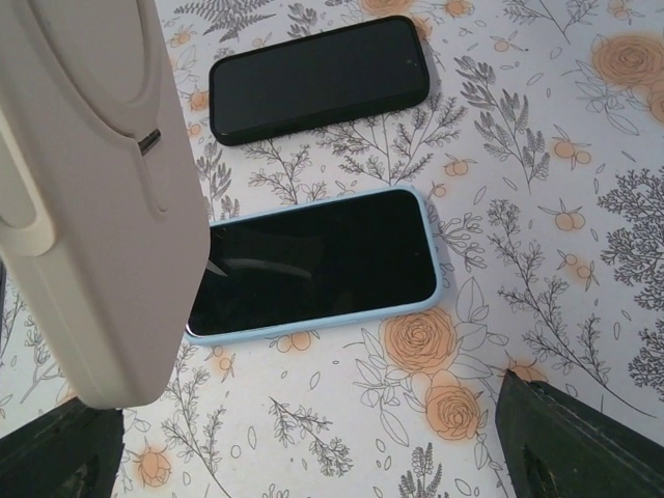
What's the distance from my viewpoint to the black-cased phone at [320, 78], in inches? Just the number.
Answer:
12.1
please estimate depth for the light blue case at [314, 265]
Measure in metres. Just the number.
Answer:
0.257
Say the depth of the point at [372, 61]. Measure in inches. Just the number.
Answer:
12.0
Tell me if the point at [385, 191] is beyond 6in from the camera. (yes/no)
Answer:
yes
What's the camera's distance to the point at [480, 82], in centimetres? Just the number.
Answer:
29.8
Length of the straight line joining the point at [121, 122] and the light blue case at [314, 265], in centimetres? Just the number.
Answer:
17.8
